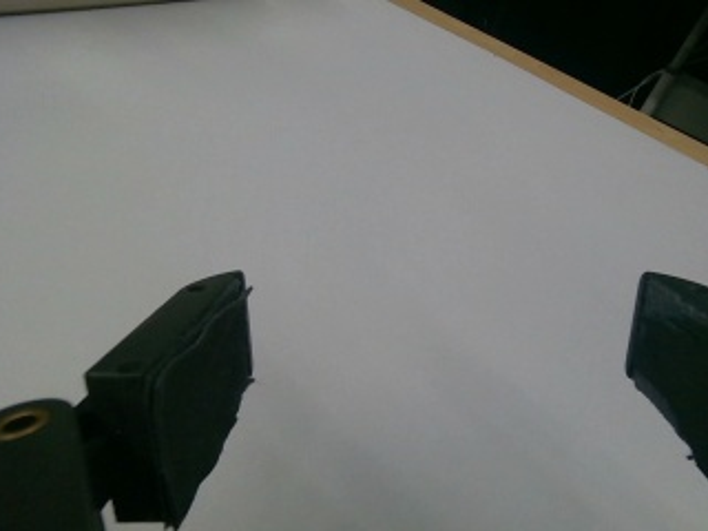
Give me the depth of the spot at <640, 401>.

Looks like 18.6 cm.

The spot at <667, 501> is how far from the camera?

Close to 15.8 cm.

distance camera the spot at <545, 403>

Roughly 17.9 cm from the viewpoint.

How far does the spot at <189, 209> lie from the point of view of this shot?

Approximately 22.3 cm.

